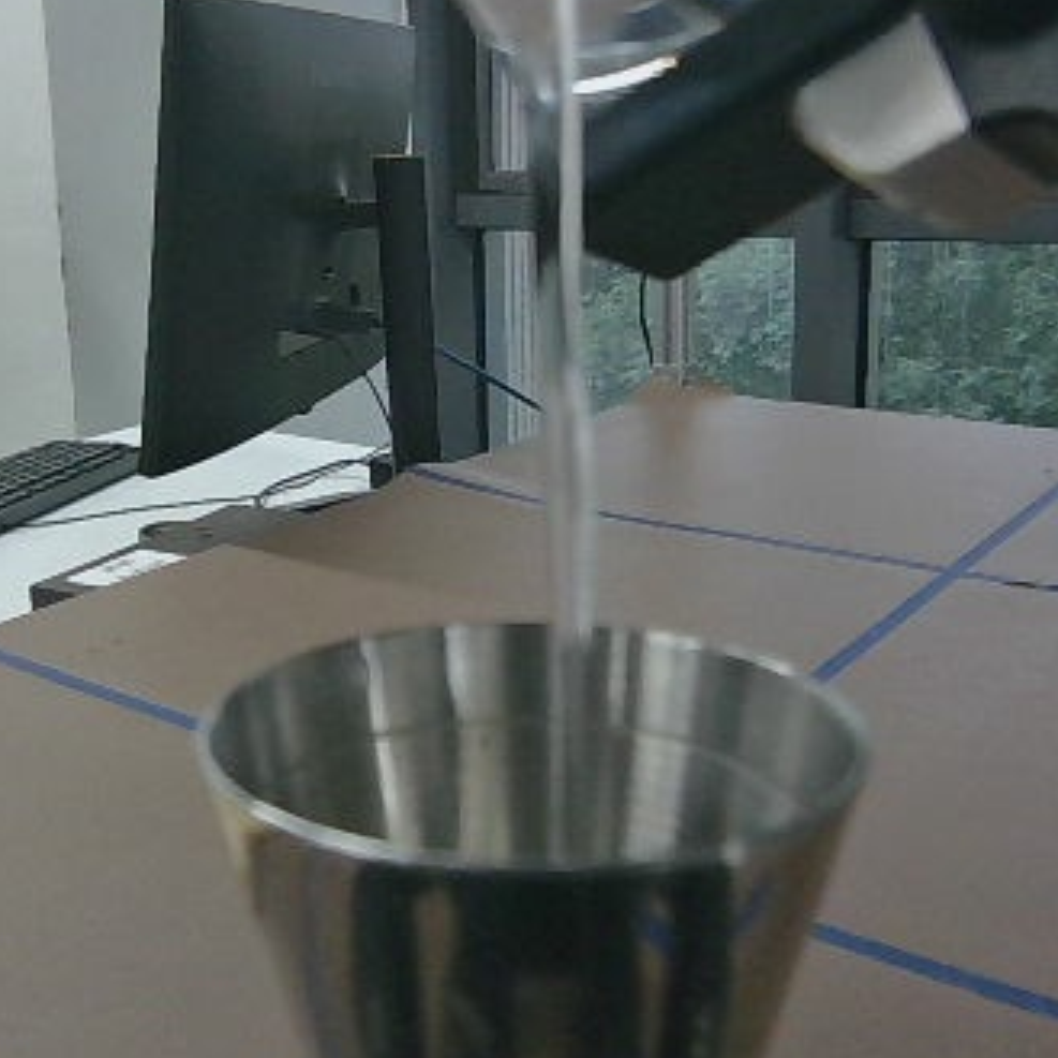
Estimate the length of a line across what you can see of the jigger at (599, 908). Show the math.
Real span ≈ 5.2 cm
Edge pixels: (255, 908), (811, 908)
Span in pixels = 811 − 255 = 556 px
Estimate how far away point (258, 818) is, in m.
0.141
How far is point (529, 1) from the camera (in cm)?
12.1
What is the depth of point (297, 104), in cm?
111.5
